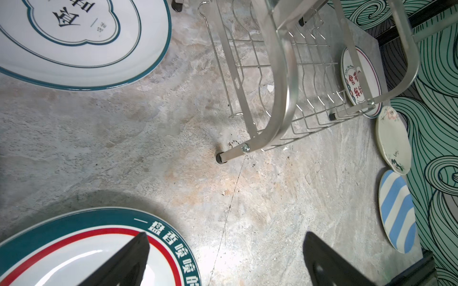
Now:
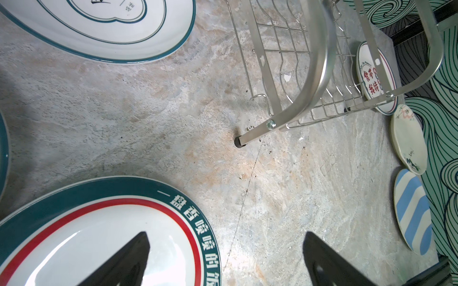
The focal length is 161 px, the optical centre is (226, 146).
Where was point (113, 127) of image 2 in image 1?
[87, 155]
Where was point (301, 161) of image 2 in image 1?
[285, 171]
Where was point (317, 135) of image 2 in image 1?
[302, 143]
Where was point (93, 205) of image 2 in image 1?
[67, 239]
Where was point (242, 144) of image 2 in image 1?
[223, 162]
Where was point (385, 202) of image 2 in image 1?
[370, 204]
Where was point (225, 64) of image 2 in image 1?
[205, 79]
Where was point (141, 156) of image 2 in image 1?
[118, 182]
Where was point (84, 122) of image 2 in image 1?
[56, 152]
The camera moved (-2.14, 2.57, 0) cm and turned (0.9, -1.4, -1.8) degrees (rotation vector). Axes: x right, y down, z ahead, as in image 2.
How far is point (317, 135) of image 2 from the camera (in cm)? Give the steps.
Match in image 1: (302, 143)
Lens distortion: small
Without the rotation = (302, 143) rotated by (-0.9, 1.4, 1.8) degrees = (307, 148)
Shift in y = 148 - 135 = 13 px
Pixels from centre = 148 - 146 = 2 px
Depth = (focal length * move down - pixels from centre * move ahead) / shift = (161 * 2.57 - 2 * 0) / 13 = (413.77 - 0) / 13 = 413.77 / 13 = 31.8 cm
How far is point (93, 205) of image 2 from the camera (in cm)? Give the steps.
Match in image 1: (67, 239)
Lens distortion: small, but non-square pixels can throw off triangulation
Estimated depth: about 14.6 cm
